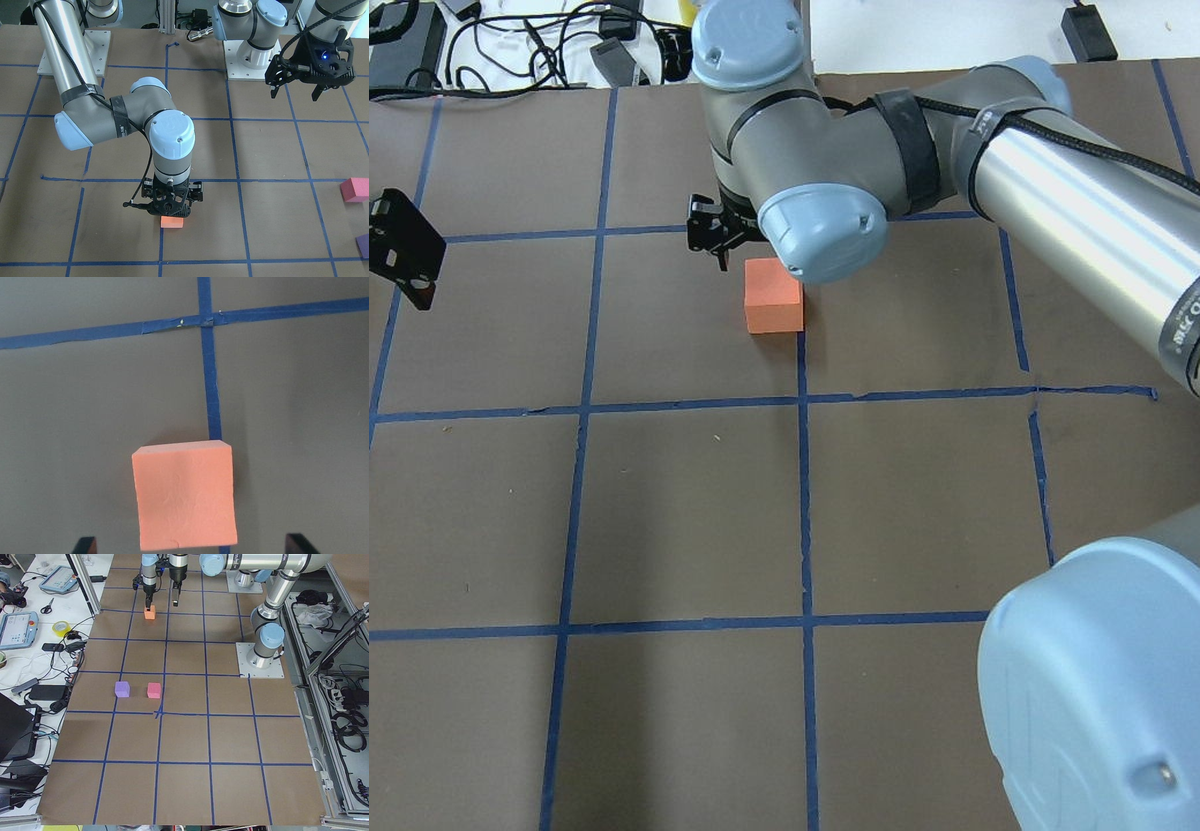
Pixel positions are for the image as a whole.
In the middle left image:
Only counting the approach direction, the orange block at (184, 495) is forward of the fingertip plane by 2.6cm.
